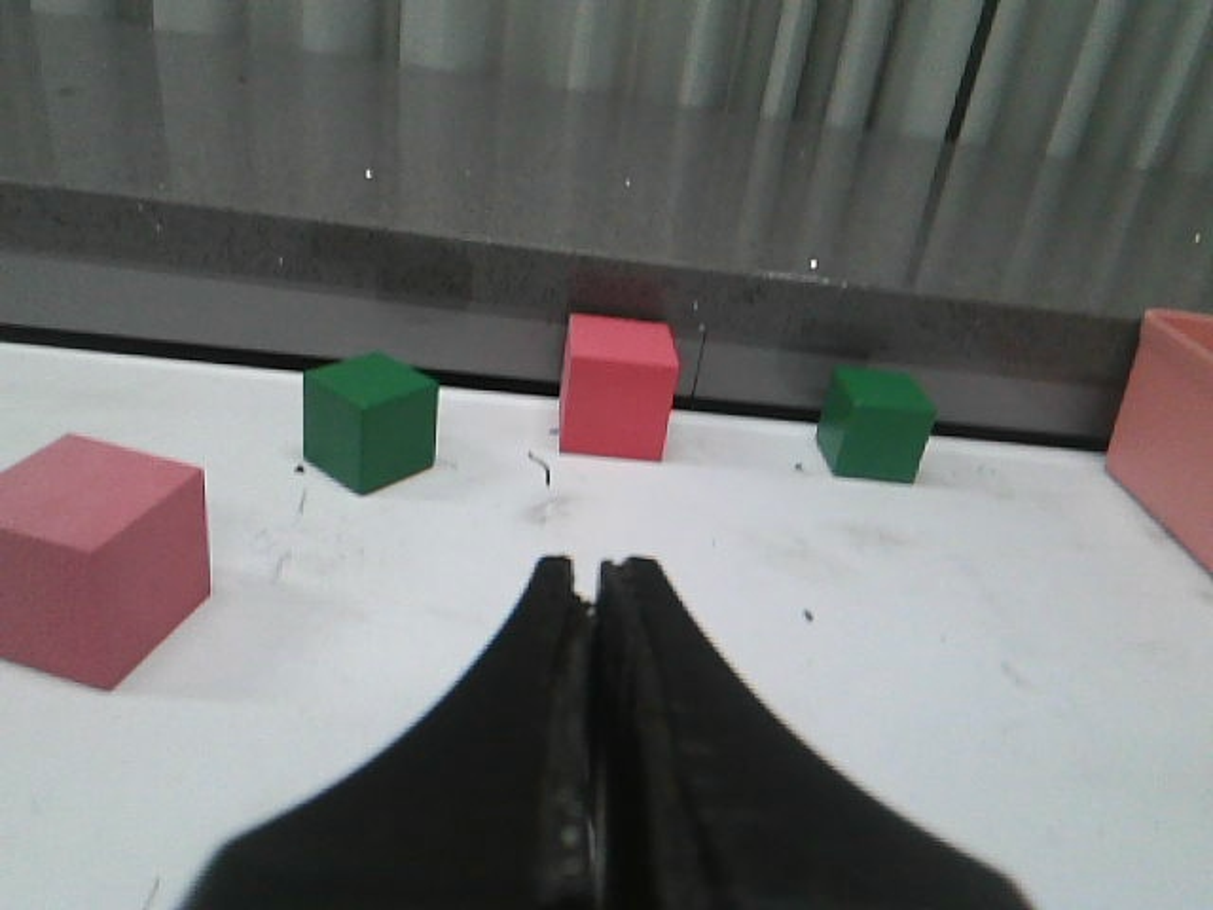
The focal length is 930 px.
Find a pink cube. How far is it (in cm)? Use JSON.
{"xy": [103, 522], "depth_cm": 31.8}
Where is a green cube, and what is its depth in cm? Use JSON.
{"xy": [368, 406], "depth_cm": 44.0}
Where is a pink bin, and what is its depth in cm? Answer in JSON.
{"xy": [1160, 454], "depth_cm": 54.2}
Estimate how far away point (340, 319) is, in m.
0.563
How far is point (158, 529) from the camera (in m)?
0.336
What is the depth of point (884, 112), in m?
1.179
